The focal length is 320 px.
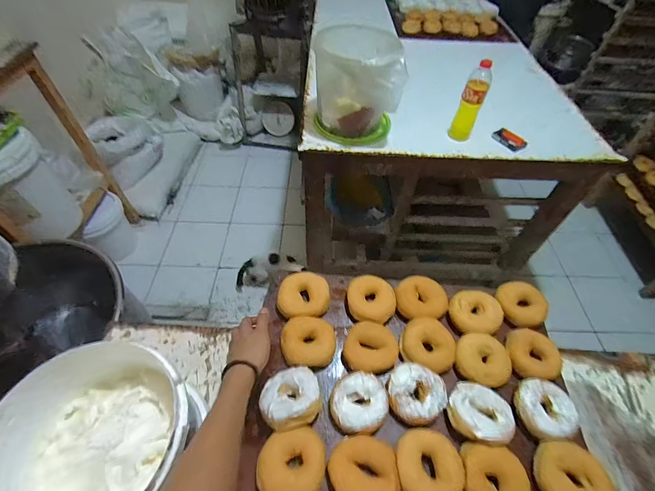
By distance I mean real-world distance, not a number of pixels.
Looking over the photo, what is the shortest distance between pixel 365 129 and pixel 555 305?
164.9 centimetres

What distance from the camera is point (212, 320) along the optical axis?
5.075 ft

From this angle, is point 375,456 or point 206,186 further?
point 206,186

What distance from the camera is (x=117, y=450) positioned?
43.2 cm

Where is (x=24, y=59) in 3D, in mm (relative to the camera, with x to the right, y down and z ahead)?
(-1128, -692, 1211)

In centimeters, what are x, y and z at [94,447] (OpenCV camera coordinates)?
(-31.6, 27.4, 44.0)

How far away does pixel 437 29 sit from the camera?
1.714m

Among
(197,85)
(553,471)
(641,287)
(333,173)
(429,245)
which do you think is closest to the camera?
(553,471)

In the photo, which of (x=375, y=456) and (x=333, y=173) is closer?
(x=375, y=456)

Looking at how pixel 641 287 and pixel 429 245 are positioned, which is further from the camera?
pixel 641 287

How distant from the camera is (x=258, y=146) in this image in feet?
7.921

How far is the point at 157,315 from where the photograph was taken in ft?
4.952

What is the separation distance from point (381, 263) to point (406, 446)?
1097 millimetres

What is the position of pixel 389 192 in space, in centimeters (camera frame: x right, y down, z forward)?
(26.9, -23.1, 140.7)

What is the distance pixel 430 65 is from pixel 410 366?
1.602m

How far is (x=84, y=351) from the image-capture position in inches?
18.44

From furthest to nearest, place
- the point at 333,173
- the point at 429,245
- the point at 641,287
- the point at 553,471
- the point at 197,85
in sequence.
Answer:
the point at 197,85 > the point at 641,287 > the point at 429,245 > the point at 333,173 > the point at 553,471

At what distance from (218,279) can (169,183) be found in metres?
0.921

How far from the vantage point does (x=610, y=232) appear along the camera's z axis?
1995 millimetres

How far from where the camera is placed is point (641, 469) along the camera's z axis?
526 mm

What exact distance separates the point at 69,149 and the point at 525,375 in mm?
1892

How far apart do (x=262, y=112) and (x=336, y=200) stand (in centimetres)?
146.6

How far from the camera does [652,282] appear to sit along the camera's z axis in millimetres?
1719
